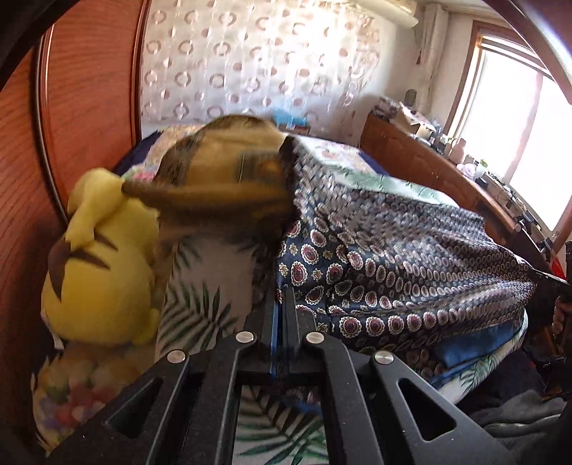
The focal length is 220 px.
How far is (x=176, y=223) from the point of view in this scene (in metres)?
0.212

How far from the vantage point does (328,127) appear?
1.934 meters

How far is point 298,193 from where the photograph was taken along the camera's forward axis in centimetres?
19.2

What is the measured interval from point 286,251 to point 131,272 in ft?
1.015

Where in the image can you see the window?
(518, 136)

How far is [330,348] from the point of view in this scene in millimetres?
66

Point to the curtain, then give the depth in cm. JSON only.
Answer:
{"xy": [250, 64], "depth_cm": 141.3}

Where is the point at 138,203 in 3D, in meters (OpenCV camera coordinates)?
(-0.298, -0.078, 0.392)

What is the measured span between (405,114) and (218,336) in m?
2.033

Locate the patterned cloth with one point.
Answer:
[393,258]

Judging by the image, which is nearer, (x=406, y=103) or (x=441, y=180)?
(x=441, y=180)

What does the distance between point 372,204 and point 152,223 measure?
42.8 centimetres

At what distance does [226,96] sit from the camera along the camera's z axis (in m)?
1.585

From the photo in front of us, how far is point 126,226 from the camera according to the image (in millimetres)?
353

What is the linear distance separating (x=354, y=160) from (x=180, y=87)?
155.8 centimetres

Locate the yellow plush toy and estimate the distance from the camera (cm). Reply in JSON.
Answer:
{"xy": [100, 265], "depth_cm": 26.0}

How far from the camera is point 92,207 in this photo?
10.80 inches

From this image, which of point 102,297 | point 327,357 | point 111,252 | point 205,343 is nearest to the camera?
point 327,357

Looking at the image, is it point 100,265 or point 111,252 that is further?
point 111,252

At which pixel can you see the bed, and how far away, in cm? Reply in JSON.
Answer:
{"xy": [200, 293], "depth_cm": 18.1}

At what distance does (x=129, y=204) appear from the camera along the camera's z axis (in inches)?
14.60

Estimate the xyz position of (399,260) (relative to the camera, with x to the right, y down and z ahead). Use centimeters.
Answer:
(13.0, 2.1, 21.4)
